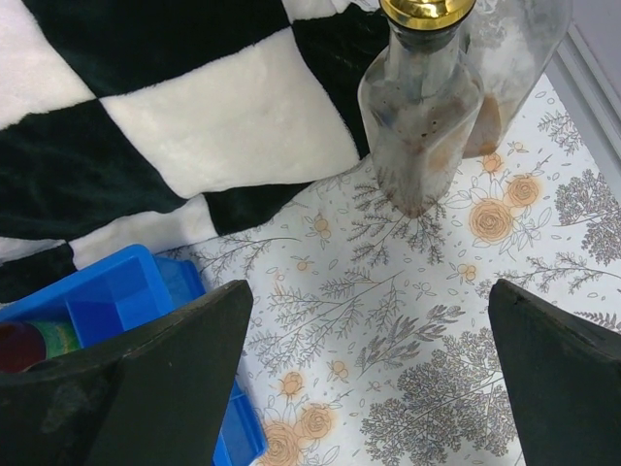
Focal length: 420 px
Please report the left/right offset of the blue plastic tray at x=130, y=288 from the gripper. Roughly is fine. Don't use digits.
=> Left twenty-two centimetres.
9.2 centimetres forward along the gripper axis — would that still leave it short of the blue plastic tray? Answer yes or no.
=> Yes.
